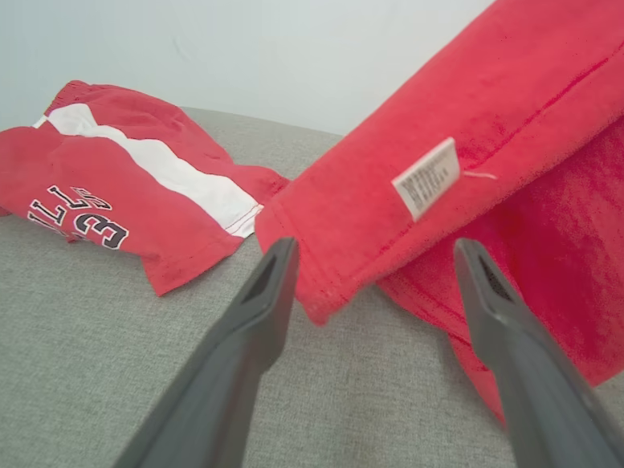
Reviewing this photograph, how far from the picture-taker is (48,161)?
0.279 m

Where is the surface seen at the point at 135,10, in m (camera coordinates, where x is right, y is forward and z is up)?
(-0.266, 0.615, 0.340)

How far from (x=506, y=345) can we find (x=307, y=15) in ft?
1.995

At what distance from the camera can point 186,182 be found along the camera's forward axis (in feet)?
0.954

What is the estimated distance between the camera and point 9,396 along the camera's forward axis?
18.7cm

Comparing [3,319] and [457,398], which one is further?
[3,319]

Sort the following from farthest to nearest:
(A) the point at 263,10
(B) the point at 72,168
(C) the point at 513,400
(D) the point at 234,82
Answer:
(D) the point at 234,82 → (A) the point at 263,10 → (B) the point at 72,168 → (C) the point at 513,400

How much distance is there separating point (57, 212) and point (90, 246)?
0.098 feet

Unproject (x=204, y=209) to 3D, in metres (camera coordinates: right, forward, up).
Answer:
(-0.071, 0.273, 0.017)

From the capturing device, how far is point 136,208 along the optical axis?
254 millimetres

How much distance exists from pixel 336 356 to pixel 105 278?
14.3 centimetres

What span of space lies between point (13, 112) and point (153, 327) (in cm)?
74.7

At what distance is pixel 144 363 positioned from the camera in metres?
0.202

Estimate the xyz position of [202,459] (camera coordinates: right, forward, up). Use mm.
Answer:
(-16, 58, -33)

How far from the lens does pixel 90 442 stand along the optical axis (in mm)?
174

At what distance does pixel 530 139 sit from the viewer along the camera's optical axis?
13.8 cm

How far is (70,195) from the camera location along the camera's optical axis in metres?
0.248

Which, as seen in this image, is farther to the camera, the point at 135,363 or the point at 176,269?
the point at 176,269

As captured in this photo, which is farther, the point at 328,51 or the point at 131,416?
the point at 328,51

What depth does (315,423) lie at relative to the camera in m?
0.182

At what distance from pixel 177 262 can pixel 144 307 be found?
0.098 feet

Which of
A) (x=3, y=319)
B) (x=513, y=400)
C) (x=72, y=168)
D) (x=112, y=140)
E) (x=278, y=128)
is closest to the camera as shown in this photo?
(x=513, y=400)

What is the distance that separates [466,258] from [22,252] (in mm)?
270
